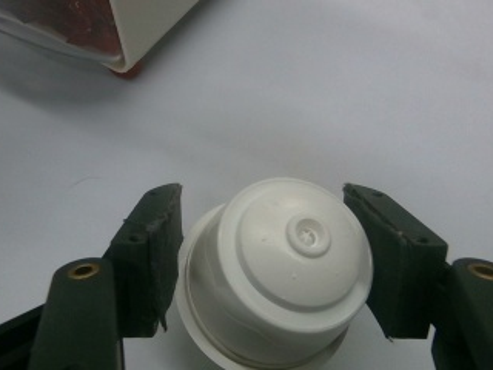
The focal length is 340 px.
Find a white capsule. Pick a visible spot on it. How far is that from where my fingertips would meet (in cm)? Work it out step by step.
Where the fingertips would meet: pixel (257, 204), depth ≈ 11.2 cm
White capsule: pixel (278, 265), depth ≈ 7.1 cm
Forward = object depth - fingertip depth = 7.1 - 11.2 = -4.1 cm
Right of the fingertips ≈ 0.1 cm
Down from the fingertips ≈ 1.1 cm
Straight-line distance = sqrt(forward^2 + right^2 + down^2) = sqrt((-4.1)^2 + 0.1^2 + 1.1^2) = 4.2 cm
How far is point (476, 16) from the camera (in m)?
0.218
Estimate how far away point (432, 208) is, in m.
0.143
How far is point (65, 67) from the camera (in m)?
0.178
